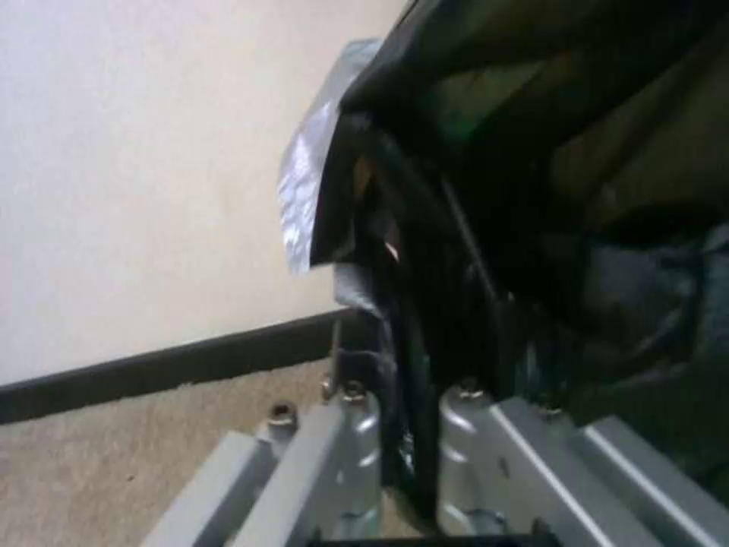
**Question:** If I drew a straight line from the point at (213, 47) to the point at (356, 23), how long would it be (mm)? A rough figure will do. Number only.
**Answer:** 125

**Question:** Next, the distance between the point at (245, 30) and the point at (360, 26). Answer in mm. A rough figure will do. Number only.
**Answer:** 98

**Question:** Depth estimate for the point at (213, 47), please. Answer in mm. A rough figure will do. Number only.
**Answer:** 319

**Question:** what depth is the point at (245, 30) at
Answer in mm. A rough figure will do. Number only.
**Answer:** 313

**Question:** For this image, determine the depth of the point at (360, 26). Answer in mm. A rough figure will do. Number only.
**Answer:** 316

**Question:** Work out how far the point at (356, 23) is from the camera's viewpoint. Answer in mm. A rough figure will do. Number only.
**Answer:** 314

